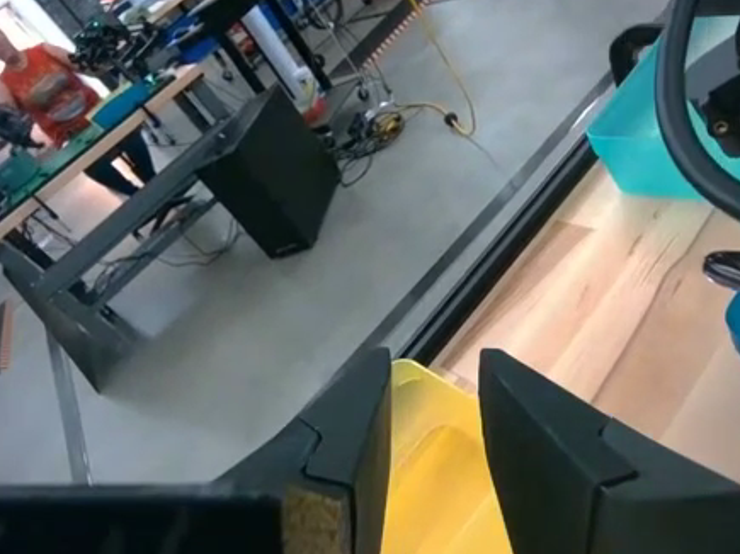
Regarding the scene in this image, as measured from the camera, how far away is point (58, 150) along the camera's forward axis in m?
2.622

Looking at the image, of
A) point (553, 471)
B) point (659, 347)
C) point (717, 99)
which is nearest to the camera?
point (553, 471)

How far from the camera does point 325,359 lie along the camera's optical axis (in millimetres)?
1944

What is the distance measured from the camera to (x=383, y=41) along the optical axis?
4.016 m

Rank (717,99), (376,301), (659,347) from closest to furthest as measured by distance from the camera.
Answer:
1. (717,99)
2. (659,347)
3. (376,301)

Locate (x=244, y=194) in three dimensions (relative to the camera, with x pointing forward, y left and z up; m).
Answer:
(2.378, 0.537, 0.354)

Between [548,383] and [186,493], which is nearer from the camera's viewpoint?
[186,493]

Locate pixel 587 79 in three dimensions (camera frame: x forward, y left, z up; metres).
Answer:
(2.291, -0.921, 0.838)

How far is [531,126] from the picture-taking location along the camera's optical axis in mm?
2278

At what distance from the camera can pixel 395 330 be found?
6.083ft

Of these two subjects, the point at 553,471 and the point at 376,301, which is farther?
the point at 376,301

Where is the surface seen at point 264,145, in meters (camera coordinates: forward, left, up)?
(2.399, 0.455, 0.571)

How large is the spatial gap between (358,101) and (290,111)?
0.865 metres

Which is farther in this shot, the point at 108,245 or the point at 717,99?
the point at 108,245

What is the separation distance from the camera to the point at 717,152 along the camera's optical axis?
1.261 feet

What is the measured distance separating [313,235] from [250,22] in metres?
1.609

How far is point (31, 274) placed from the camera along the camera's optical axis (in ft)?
8.334

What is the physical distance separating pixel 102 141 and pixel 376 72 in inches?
74.07

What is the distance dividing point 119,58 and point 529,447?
3386mm

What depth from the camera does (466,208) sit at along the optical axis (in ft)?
6.955

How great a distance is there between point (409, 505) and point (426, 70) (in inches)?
128.60

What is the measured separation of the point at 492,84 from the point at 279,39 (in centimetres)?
148.2

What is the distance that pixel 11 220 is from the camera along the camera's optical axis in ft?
7.685
